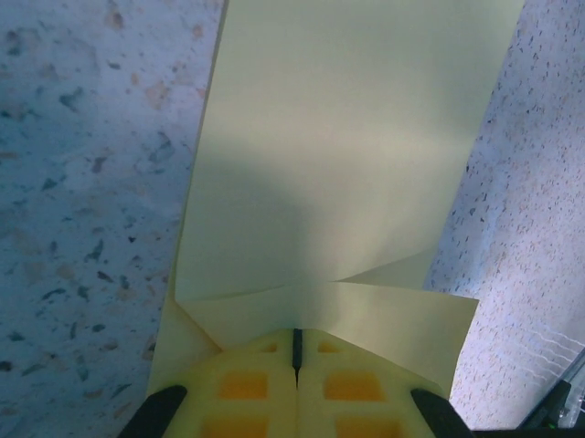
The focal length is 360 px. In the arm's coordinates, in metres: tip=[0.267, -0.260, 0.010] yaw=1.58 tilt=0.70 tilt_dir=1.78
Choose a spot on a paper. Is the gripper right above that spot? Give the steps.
Paper: at (345, 105)
Where the gripper would land: (292, 344)
Offset right in the picture ≈ 0.016 m
Offset up in the picture ≈ 0.060 m
Picture right, in the arm's axes = (cos(yaw), sin(yaw)) = (cos(1.58), sin(1.58)) = (-0.009, 1.000)
Picture up, in the arm's axes = (-sin(yaw), cos(yaw)) = (-1.000, -0.009)
Move = offset right × picture right + offset up × picture up = 0.016 × (-0.009, 1.000) + 0.060 × (-1.000, -0.009) = (-0.060, 0.015) m
Target = tip + move = (0.267, -0.260) + (-0.060, 0.015) = (0.207, -0.245) m
Distance to move = √((-0.060)² + 0.015²) = 0.062 m
Lined up (within 0.02 m)? 0.062 ≥ 0.02, so no
